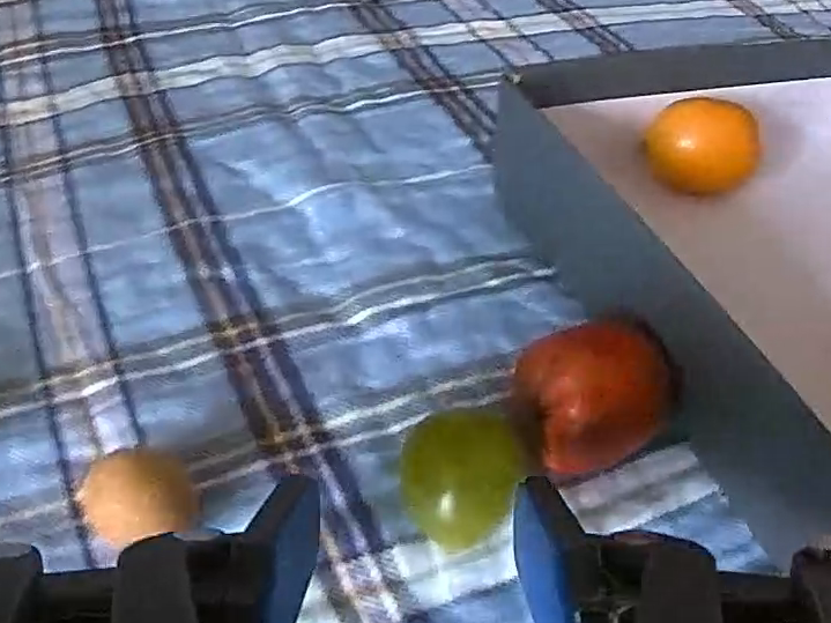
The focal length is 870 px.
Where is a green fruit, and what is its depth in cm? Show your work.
Location: (461, 475)
Endpoints: (408, 514), (521, 431)
Size in the image = √((521 − 408)² + (514 − 431)²) = 140 px
Physical size ≈ 2.9 cm
Distance from the camera = focal length × physical size / size in the image = 870 × 2.9 / 140 = 18.0 cm
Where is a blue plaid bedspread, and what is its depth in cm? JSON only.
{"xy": [51, 219], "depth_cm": 24.9}
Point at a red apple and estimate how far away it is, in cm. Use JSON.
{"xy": [591, 394], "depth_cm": 18.2}
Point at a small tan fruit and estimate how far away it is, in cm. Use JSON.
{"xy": [138, 492], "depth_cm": 16.5}
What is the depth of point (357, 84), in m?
0.32
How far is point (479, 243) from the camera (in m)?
0.25
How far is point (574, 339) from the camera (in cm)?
19.0
